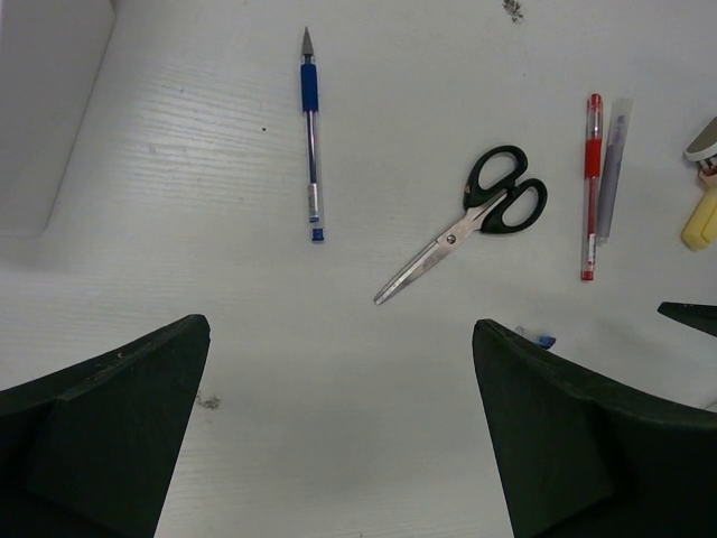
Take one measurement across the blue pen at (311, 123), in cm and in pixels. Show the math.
True span ≈ 13.8 cm
Endpoints: (306, 28), (318, 241)
Apparent span = √((318 − 306)² + (241 − 28)²) = 213 px
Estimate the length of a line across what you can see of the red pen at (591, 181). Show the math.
True span ≈ 14.8 cm
Endpoints: (586, 280), (596, 95)
Apparent span = √((596 − 586)² + (280 − 95)²) = 185 px
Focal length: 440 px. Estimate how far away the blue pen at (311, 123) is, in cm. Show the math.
Depth = focal length × true span / apparent span = 440 × 13.8 / 213 = 28.5 cm
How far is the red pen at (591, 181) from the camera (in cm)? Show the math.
Depth = focal length × true span / apparent span = 440 × 14.8 / 185 = 35.2 cm
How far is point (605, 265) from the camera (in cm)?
36.2
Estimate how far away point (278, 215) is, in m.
0.283
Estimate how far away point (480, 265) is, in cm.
32.7
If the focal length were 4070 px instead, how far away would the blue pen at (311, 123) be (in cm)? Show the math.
Depth = focal length × true span / apparent span = 4070 × 13.8 / 213 = 263.7 cm
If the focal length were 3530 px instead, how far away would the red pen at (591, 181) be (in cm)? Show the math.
Depth = focal length × true span / apparent span = 3530 × 14.8 / 185 = 282.4 cm
